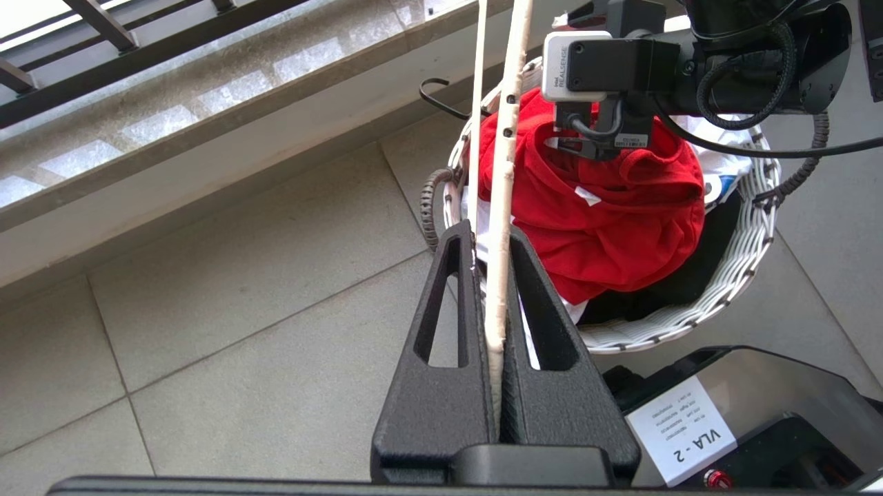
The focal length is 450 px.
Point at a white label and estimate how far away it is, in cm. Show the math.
Pixel: (682, 427)
Endpoints: (660, 395), (704, 467)
Span in pixels = √((704 − 660)² + (467 − 395)²) = 84 px
Physical span ≈ 9.7 cm
Depth = focal length × physical span ÷ span in pixels = 450 × 9.7 ÷ 84 = 52.0 cm
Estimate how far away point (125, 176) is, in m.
0.64
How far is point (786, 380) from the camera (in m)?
0.56
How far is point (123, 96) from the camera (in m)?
0.59
